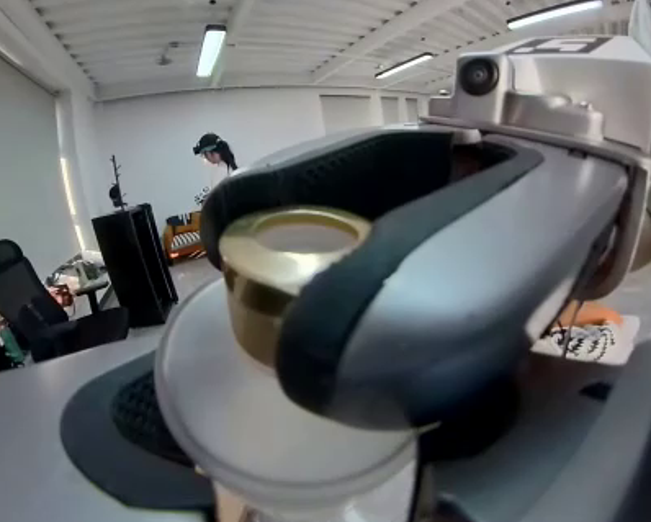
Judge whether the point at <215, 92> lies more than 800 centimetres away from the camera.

No.

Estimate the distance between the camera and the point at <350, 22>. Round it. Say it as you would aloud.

Two hundred twenty-four centimetres.

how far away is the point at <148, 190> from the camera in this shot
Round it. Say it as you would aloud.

Three hundred eighteen centimetres.

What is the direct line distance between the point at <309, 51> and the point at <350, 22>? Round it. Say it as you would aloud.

Ninety-six centimetres.

